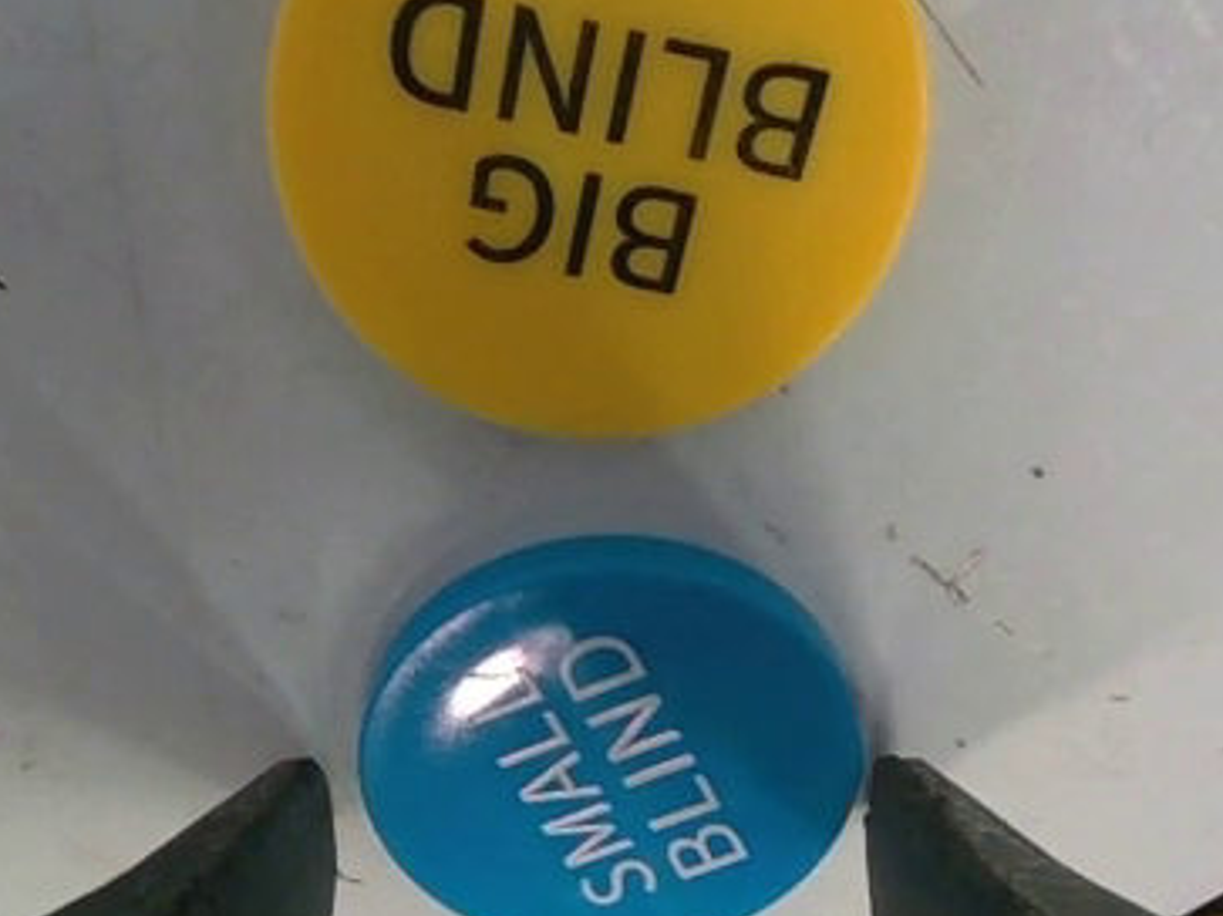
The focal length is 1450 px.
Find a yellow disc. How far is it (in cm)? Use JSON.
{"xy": [598, 75], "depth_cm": 10.7}
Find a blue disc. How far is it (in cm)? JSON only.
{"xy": [618, 749], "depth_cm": 14.1}
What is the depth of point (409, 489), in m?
0.13
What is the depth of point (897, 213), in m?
0.11
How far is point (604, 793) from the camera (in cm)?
14.3
